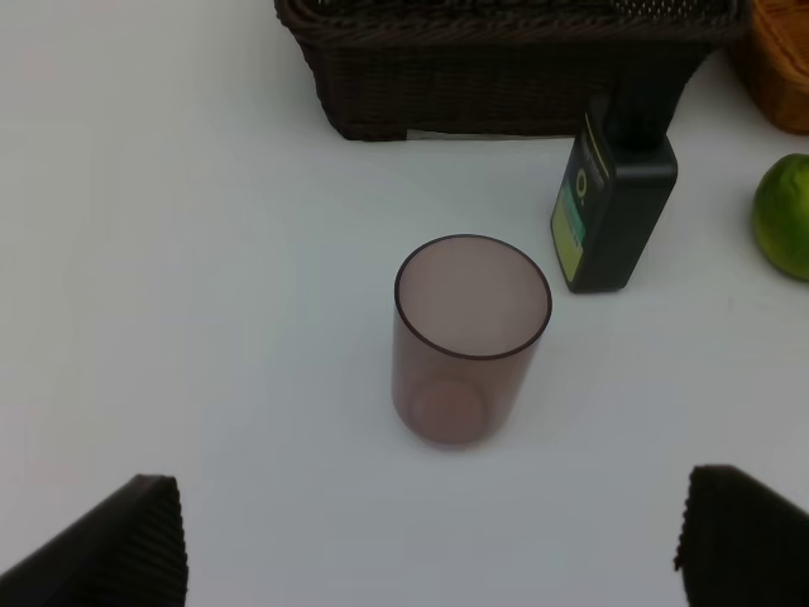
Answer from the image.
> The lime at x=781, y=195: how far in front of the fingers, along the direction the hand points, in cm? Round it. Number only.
37
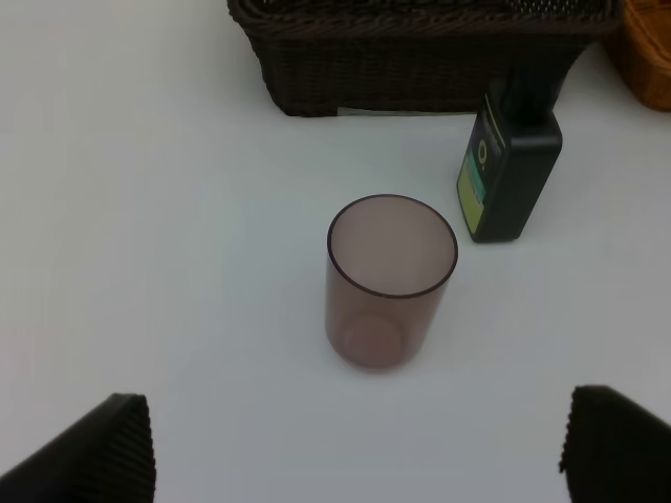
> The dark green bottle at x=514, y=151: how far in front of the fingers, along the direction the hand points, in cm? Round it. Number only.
28
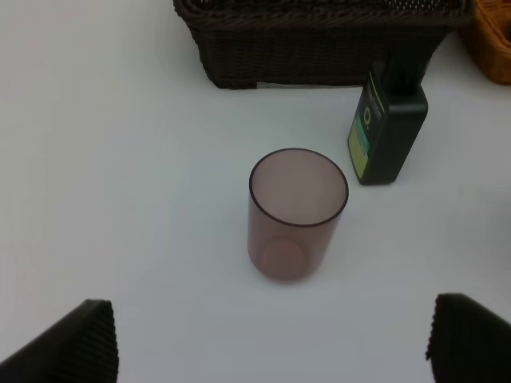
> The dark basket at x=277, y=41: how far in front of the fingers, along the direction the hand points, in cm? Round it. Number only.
41
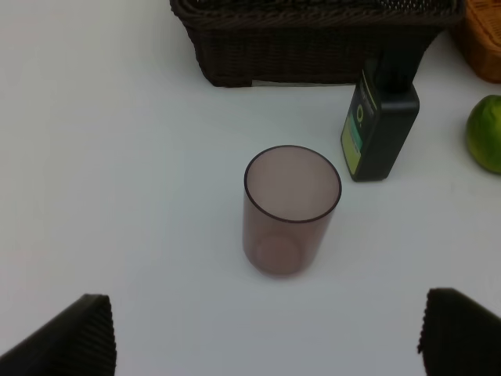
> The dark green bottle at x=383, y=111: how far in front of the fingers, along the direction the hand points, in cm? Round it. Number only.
28
